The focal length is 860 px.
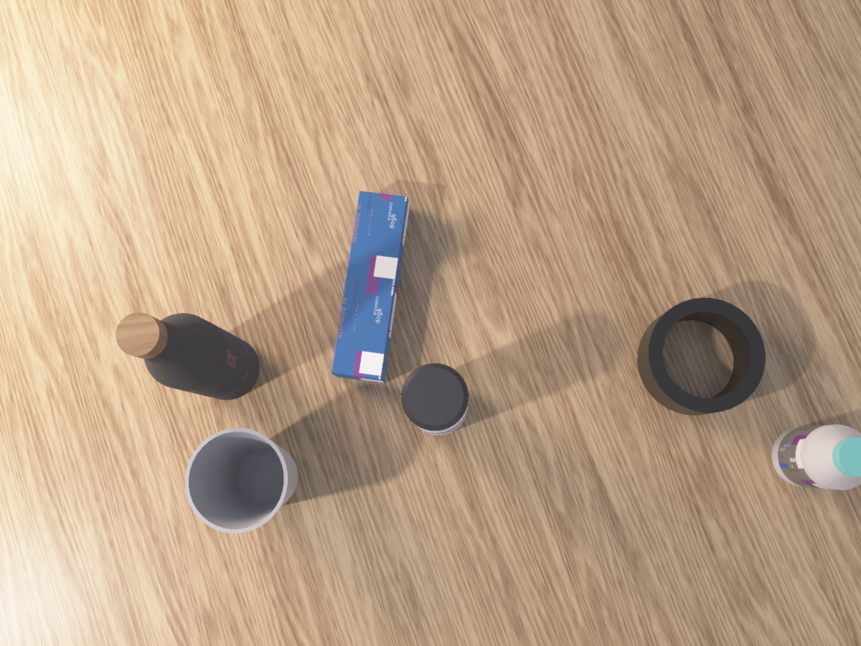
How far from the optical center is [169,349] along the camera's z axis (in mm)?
609

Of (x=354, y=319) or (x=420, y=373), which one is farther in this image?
(x=354, y=319)

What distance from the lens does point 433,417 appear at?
664 millimetres

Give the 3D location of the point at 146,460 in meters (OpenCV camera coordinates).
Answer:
(-0.265, 0.128, 0.800)

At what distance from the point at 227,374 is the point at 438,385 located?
180 mm

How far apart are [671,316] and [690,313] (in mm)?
17

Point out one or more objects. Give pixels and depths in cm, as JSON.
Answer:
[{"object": "bottle", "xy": [190, 354], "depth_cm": 64.1}, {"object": "cup", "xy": [239, 480], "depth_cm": 79.0}]

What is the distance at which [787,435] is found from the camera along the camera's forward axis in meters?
0.77

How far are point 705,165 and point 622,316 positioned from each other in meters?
0.17

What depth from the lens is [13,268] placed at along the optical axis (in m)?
0.83

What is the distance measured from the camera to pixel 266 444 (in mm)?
763

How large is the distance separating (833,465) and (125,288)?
0.65 meters

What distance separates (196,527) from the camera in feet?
2.59

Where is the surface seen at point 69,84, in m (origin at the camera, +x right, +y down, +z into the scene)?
(-0.362, -0.239, 0.860)

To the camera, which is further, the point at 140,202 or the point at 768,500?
the point at 140,202

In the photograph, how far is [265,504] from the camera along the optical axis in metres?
0.79

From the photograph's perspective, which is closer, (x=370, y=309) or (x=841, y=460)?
(x=841, y=460)

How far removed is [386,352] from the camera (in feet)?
2.57
